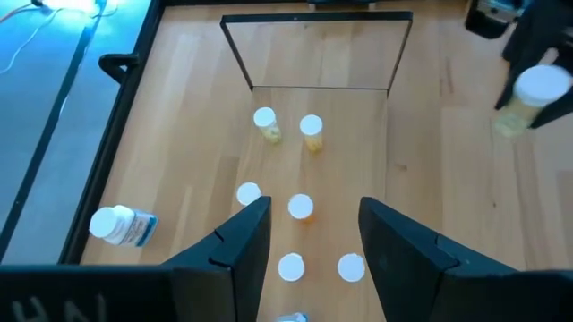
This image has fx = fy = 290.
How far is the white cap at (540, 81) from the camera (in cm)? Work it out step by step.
Real size ~ 2.6 cm
Edge pixels: (533, 67), (552, 102)
Size in the image = sqrt((552 - 533)**2 + (102 - 67)**2) = 40 px
Depth = focal length * real size / size in the image = 290 * 2.6 / 40 = 18.9 cm
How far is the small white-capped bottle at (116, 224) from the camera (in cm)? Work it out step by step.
Real size ~ 8.7 cm
Edge pixels: (91, 217), (152, 234)
Size in the image = sqrt((152 - 91)**2 + (234 - 217)**2) = 63 px
Depth = focal length * real size / size in the image = 290 * 8.7 / 63 = 40.0 cm
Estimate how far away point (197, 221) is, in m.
0.440
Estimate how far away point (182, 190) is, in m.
0.461
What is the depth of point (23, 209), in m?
1.520
